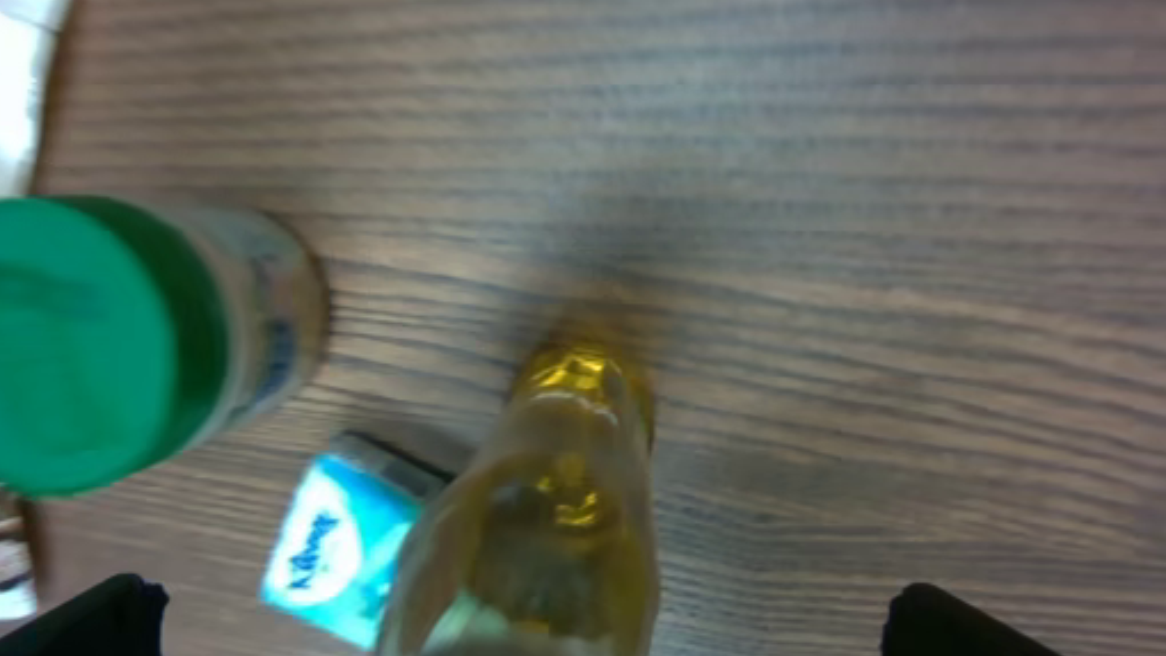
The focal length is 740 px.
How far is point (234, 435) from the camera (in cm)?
24.8
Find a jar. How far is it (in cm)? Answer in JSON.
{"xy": [115, 323], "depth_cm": 15.6}
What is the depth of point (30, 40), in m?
0.221
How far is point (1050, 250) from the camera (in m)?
0.208
